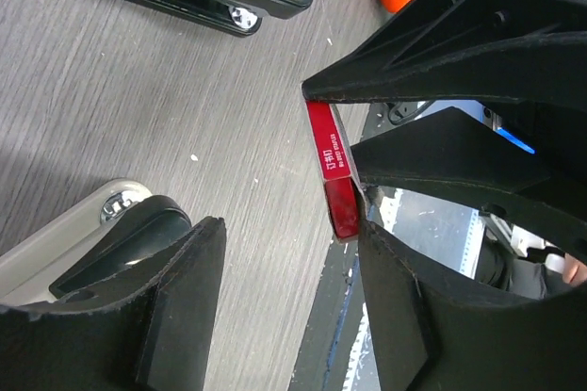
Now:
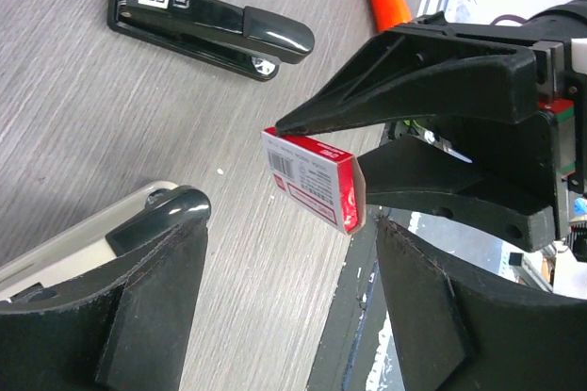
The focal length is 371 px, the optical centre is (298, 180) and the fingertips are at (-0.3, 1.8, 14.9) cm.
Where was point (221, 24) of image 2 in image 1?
out of view
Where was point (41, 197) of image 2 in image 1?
out of view
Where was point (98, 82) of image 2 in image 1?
[12, 49]
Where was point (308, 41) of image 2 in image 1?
out of view
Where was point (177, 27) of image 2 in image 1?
out of view
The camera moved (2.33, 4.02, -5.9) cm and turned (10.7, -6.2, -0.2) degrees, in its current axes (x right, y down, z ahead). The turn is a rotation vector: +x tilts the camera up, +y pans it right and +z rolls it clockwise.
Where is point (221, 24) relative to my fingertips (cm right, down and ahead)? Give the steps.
In image 1: out of view, so can't triangulate
Estimated depth ≈ 26.8 cm
Right of the camera = (x − centre x) × depth / focal length = (221 − 298) × 26.8 / 371 = -5.6 cm
Down from the camera = (y − centre y) × depth / focal length = (24 − 180) × 26.8 / 371 = -11.3 cm
Offset = (right, down, depth) − fingertips = (-5.6, -11.3, 26.8) − (-0.3, 1.8, 14.9) = (-5.3, -13.1, 11.9) cm
Would closing now pinch that exact spot? no
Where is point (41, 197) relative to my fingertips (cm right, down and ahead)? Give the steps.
In image 1: out of view, so can't triangulate
Estimated depth ≈ 23.3 cm
Right of the camera ≈ -16.3 cm
Down from the camera ≈ 1.1 cm
Offset = (right, down, depth) − fingertips = (-16.3, 1.1, 23.3) − (-0.3, 1.8, 14.9) = (-16.0, -0.7, 8.4) cm
Would closing now pinch that exact spot? no
